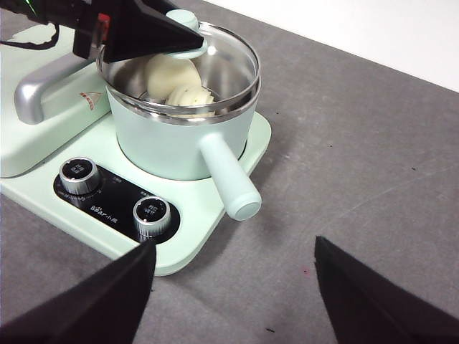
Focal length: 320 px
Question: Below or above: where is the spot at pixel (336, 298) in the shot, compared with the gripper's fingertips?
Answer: Below.

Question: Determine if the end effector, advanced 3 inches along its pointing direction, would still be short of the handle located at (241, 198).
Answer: Yes.

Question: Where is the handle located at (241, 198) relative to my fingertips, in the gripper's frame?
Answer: Right by 0.2 inches; down by 1.7 inches; forward by 5.1 inches.

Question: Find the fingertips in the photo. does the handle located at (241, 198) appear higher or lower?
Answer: Higher.

